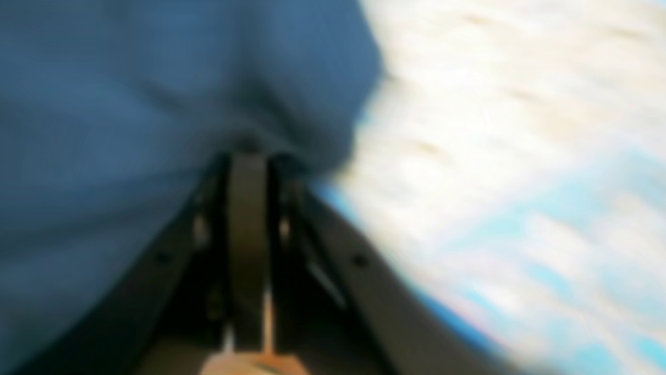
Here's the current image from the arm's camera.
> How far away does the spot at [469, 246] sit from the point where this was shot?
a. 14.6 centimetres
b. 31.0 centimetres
a.
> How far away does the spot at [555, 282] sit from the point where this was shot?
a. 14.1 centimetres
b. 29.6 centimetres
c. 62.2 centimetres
a.
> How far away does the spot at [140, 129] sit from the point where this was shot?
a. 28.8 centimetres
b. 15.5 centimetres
b.
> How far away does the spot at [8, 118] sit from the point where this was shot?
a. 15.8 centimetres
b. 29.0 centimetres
a.
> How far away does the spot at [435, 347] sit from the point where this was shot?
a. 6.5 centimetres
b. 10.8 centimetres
a.
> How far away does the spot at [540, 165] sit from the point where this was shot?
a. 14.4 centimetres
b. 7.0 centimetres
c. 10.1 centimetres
a.
